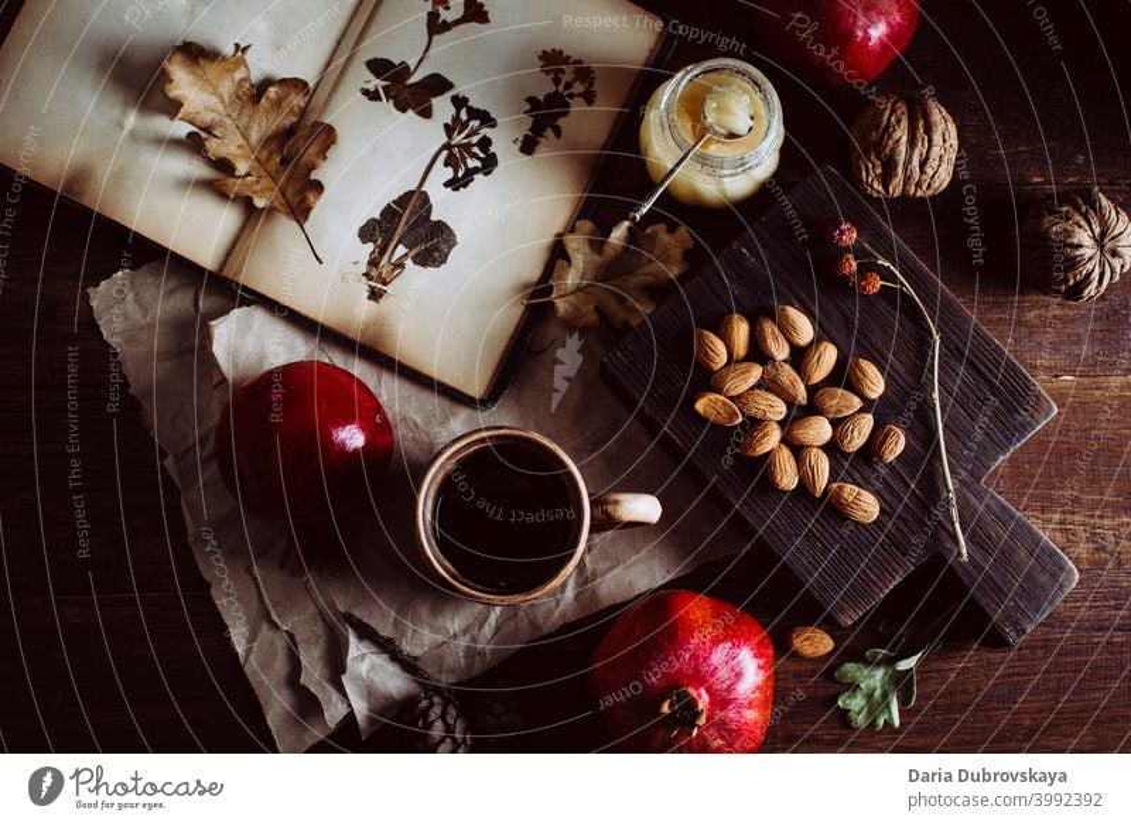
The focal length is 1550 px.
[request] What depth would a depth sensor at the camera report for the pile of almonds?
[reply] About 72.3 centimetres.
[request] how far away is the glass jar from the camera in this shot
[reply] About 72.2 centimetres.
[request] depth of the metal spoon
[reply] About 72.4 centimetres.
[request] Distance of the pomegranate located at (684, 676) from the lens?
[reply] About 70.0 centimetres.
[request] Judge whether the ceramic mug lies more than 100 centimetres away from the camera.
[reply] No.
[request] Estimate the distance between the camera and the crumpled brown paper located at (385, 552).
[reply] About 74.6 centimetres.
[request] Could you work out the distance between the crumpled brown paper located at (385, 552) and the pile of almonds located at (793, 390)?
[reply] About 20.9 centimetres.
